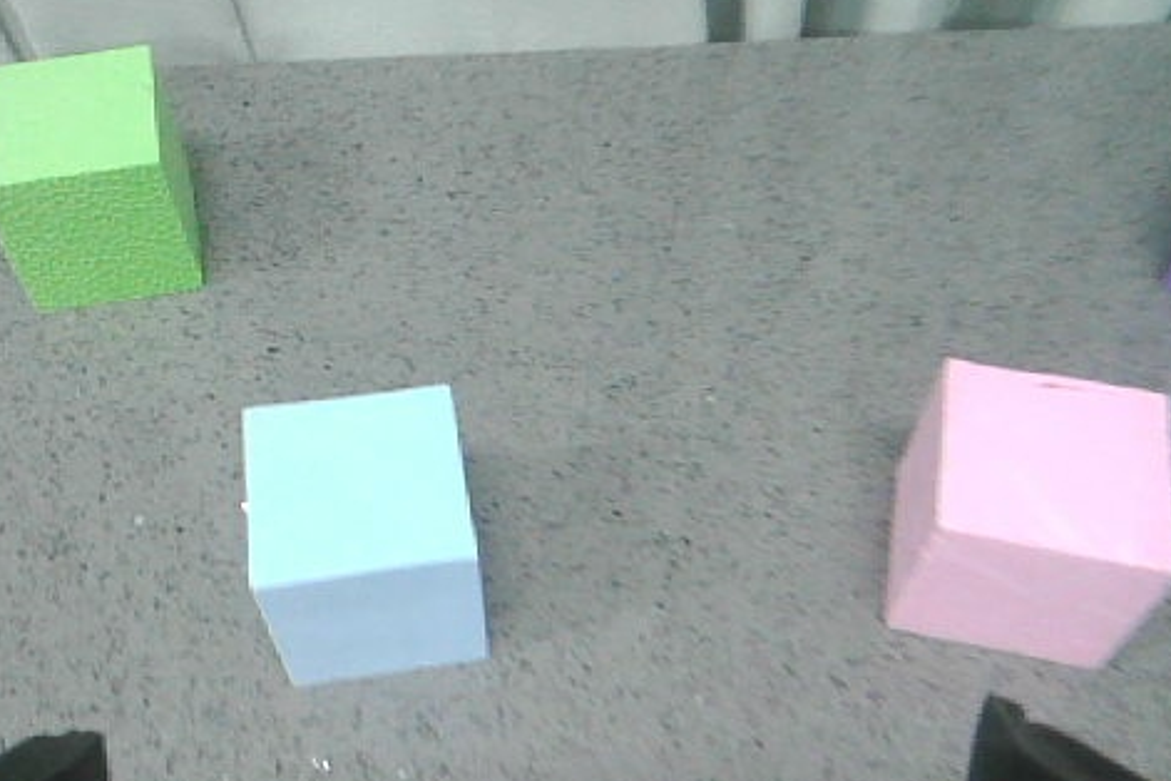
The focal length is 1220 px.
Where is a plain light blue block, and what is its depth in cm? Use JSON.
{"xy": [359, 506], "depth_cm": 32.9}
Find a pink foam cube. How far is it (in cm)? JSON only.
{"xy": [1037, 536], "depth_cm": 32.3}
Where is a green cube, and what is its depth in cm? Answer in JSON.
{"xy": [80, 170], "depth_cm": 40.0}
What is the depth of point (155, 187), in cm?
41.0
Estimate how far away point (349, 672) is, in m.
0.364
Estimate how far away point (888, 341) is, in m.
0.435
